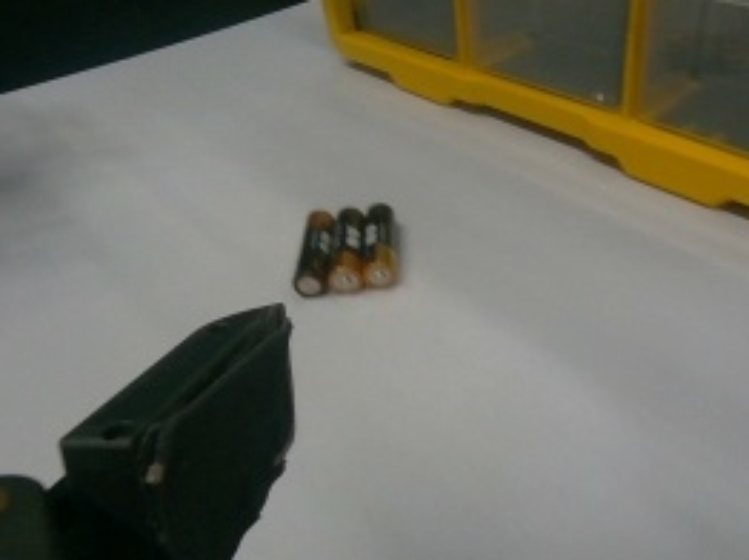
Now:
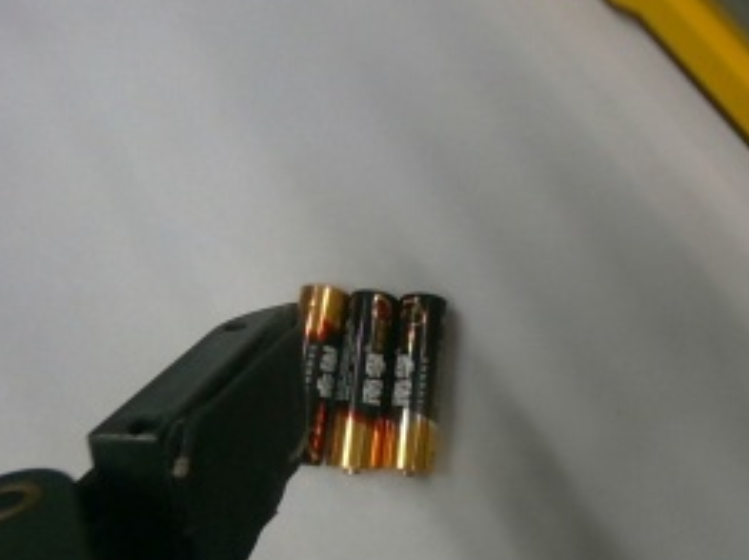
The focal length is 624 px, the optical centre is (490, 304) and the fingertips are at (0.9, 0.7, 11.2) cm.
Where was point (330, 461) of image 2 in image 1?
[331, 290]
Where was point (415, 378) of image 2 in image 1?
[378, 234]
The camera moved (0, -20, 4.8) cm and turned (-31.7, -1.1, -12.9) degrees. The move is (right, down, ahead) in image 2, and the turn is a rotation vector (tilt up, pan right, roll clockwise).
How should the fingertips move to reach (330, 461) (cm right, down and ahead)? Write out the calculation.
Same point in image 1: (331, 290)
Lens distortion: small
With the camera's turn undone = (331, 290) rotated by (31.7, 1.1, 12.9) degrees = (366, -142)
Disparity in y = -142 - 461 = -603 px
Pixels from centre = -142 - 304 = -446 px
Depth = (focal length × move down - pixels from centre × move ahead) / disparity = (624 × (-20) - (-446) × 4.8) / (-603) = (-12480 - (-2140.8)) / (-603) = -10339.2 / (-603) = 17.1 cm
Right of the camera = (x - centre x) × depth / focal length = (330 - 490) × 17.1 / 624 = -4.4 cm
Down from the camera = (y - centre y) × depth / focal length = (461 - 304) × 17.1 / 624 = 4.3 cm
From the fingertips = (right, down, depth) - fingertips = (-4.4, 4.3, 17.1) - (0.9, 0.7, 11.2) = (-5.3, 3.6, 5.9) cm
Would closing now pinch that exact spot? no
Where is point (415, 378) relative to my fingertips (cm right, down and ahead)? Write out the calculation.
Same point in image 1: (378, 234)
Lens distortion: small
With the camera's turn undone = (378, 234) rotated by (31.7, 1.1, 12.9) degrees = (432, -213)
Disparity in y = -213 - 378 = -591 px
Pixels from centre = -213 - 304 = -517 px
Depth = (focal length × move down - pixels from centre × move ahead) / disparity = (624 × (-20) - (-517) × 4.8) / (-591) = (-12480 - (-2481.6)) / (-591) = -9998.4 / (-591) = 16.9 cm
Right of the camera = (x - centre x) × depth / focal length = (415 - 490) × 16.9 / 624 = -2.0 cm
Down from the camera = (y - centre y) × depth / focal length = (378 - 304) × 16.9 / 624 = 2.0 cm
From the fingertips = (right, down, depth) - fingertips = (-2.0, 2.0, 16.9) - (0.9, 0.7, 11.2) = (-2.9, 1.3, 5.7) cm
Would closing now pinch that exact spot? no
